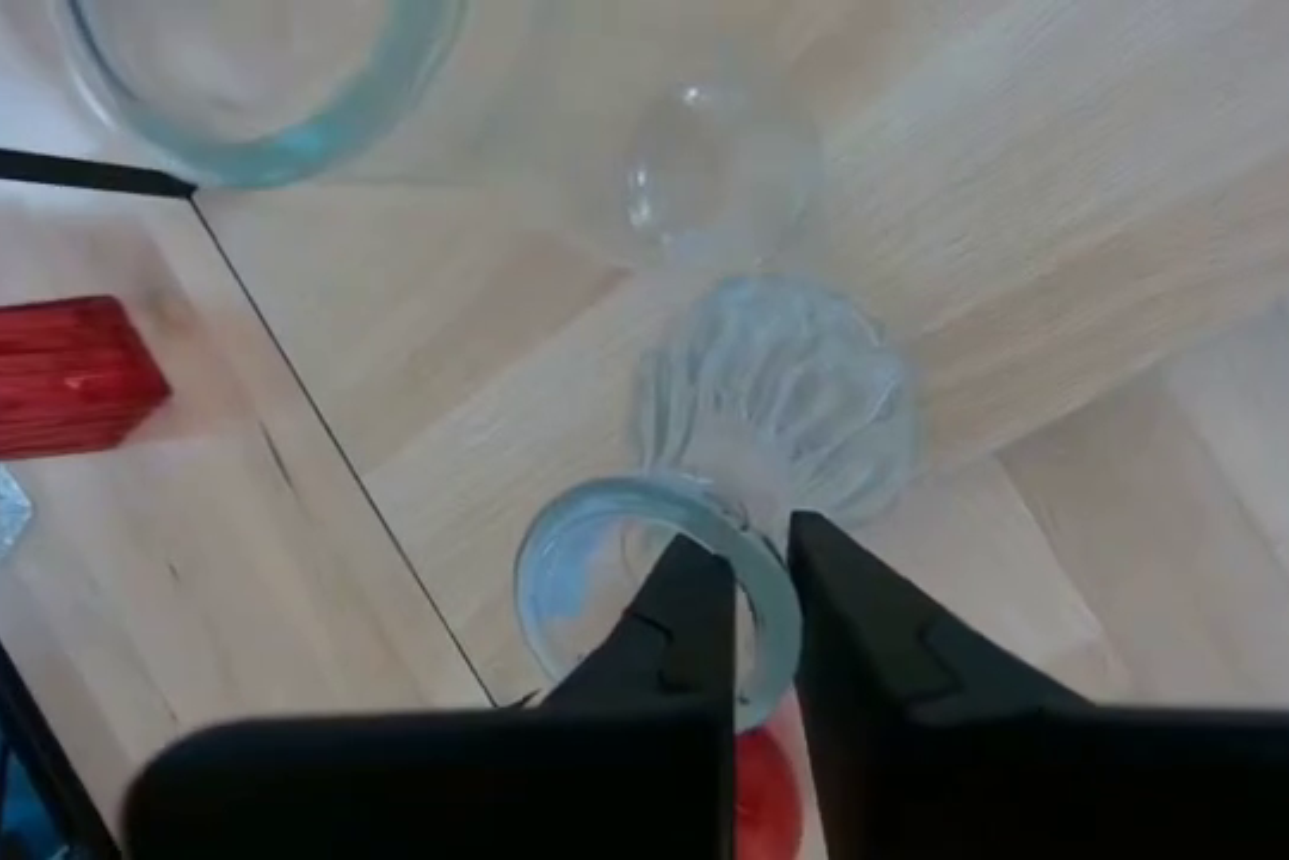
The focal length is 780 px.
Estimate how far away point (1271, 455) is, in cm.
20.3
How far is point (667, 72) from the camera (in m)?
0.20
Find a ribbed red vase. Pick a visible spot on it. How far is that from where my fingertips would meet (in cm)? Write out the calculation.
Where the fingertips would meet: at (749, 561), depth ≈ 10.9 cm
Ribbed red vase: at (36, 373), depth ≈ 29.7 cm
Forward = object depth - fingertip depth = 29.7 - 10.9 = 18.8 cm
Right of the fingertips ≈ -25.7 cm
Down from the fingertips ≈ -4.0 cm
Distance = sqrt(forward^2 + right^2 + down^2) = sqrt(18.8^2 + (-25.7)^2 + (-4.0)^2) = 32.1 cm
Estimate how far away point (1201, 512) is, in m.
0.21
